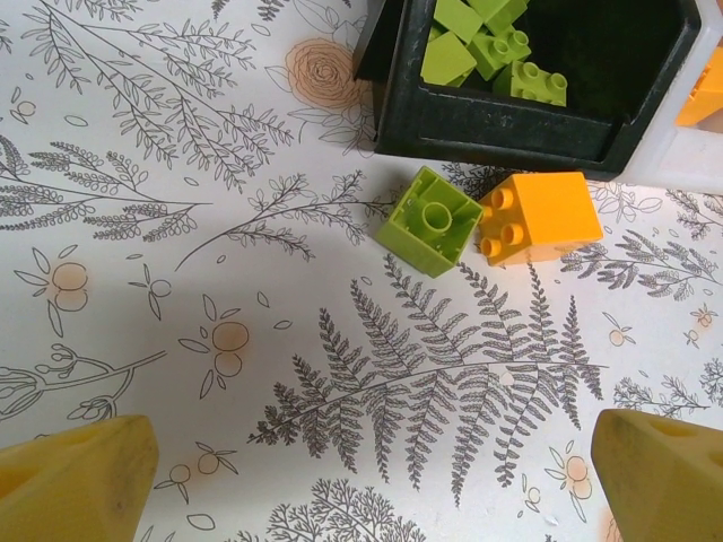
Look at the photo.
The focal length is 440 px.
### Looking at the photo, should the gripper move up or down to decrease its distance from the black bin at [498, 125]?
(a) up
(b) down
a

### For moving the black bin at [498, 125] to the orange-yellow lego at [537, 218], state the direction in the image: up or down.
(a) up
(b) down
b

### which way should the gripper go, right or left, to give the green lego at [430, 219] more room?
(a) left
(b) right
a

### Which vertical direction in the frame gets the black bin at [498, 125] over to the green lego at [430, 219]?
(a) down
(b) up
a

